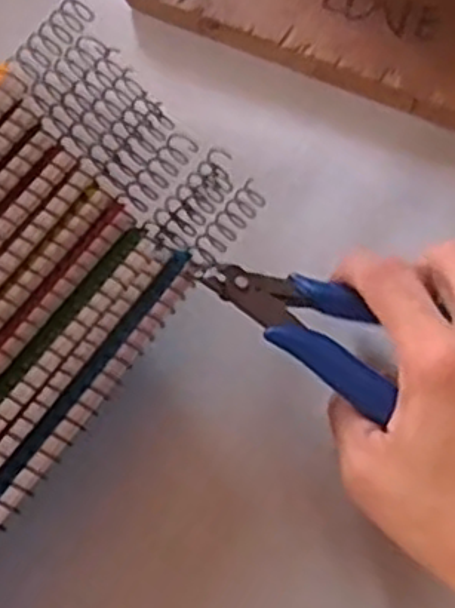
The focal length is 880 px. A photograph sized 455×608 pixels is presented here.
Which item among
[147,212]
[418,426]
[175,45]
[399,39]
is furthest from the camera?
[175,45]

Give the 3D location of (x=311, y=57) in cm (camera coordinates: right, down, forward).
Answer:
(3.7, -10.9, 37.9)

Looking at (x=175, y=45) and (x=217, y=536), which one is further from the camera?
(x=175, y=45)

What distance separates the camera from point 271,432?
0.344 metres

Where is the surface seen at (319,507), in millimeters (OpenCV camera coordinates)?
(34, 74, 334)

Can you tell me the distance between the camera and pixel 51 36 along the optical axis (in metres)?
0.303

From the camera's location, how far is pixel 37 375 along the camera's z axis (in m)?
0.287

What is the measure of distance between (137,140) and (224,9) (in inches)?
4.14

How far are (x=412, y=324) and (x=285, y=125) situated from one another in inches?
5.57

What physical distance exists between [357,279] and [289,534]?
0.321ft

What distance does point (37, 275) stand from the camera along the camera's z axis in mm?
297

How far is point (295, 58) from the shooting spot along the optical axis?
384 mm

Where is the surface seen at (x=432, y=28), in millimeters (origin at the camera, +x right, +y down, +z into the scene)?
(91, -122, 378)

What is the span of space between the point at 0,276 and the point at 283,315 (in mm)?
99

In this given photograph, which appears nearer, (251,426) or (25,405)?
(25,405)

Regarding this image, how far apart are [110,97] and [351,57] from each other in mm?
118

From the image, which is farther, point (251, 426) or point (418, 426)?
point (251, 426)

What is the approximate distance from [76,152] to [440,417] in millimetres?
152

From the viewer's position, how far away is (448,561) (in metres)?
0.279

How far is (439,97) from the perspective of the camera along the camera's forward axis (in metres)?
0.368

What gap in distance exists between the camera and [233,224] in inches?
13.21

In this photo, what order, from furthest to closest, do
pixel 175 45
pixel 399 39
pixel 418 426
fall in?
pixel 175 45 > pixel 399 39 > pixel 418 426

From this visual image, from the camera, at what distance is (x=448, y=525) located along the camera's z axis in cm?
27.8
